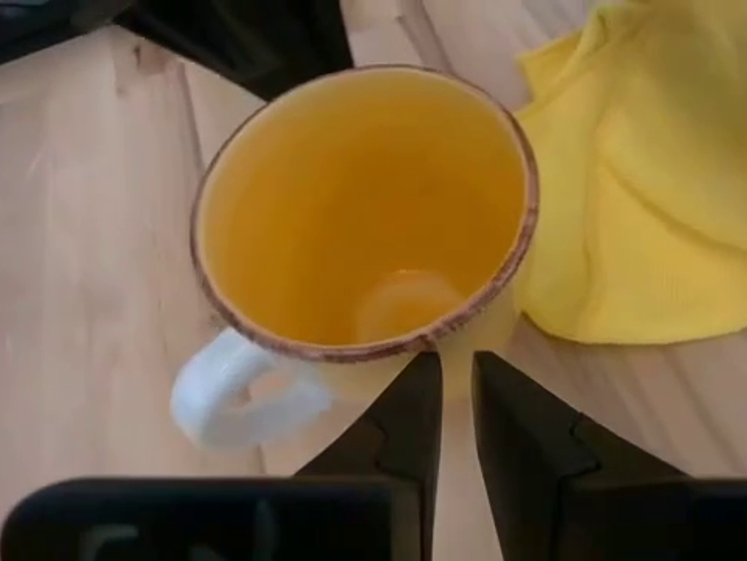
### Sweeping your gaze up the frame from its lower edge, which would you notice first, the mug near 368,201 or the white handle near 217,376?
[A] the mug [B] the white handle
B

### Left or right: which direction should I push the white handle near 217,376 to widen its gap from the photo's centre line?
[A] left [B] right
A

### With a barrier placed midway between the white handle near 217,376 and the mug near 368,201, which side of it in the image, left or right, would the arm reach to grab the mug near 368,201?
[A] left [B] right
B

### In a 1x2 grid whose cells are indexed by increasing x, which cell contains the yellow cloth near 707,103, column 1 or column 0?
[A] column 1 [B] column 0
A

